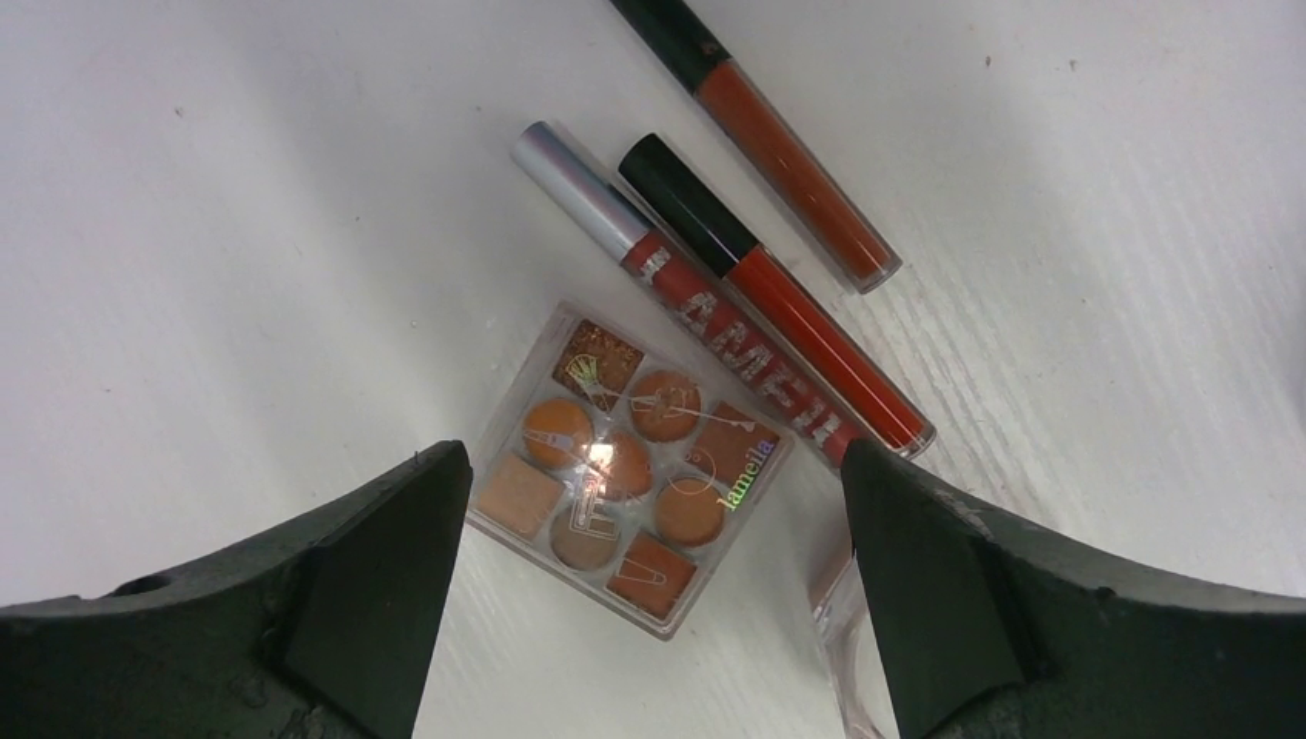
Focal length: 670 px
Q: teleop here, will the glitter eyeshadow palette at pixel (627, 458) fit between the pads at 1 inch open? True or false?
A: False
